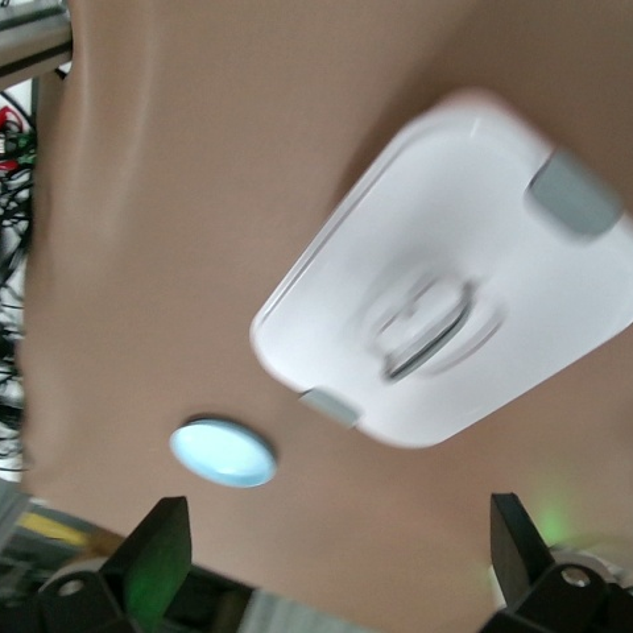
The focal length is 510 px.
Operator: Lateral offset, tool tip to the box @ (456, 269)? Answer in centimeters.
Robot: 7.7 cm to the right or so.
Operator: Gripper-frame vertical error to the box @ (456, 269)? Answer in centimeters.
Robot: Move the gripper 7.0 cm up.
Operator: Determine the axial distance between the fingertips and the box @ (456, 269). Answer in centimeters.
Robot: Looks like 23.7 cm.
